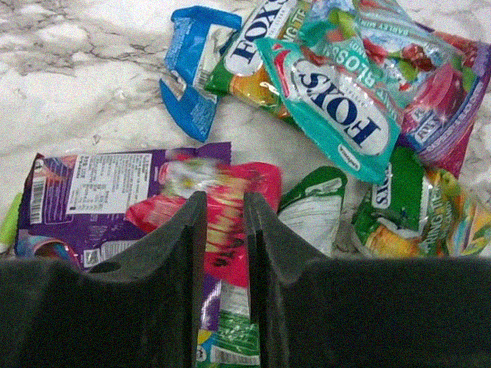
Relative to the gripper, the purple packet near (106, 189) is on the left.
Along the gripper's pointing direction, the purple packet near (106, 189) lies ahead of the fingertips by 7.0 centimetres.
